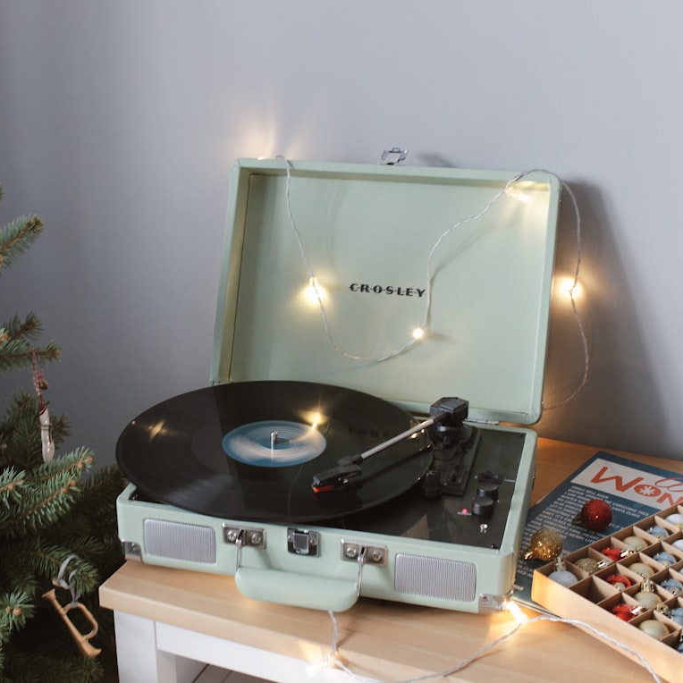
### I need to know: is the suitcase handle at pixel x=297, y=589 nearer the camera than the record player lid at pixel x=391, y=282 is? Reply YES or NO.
YES

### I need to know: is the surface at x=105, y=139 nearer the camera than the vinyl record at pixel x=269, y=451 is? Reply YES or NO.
NO

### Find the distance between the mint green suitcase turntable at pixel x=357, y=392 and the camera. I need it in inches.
Roughly 56.7 in.

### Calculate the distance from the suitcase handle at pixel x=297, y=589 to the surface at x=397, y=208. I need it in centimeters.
Around 46.3 cm, point to point.

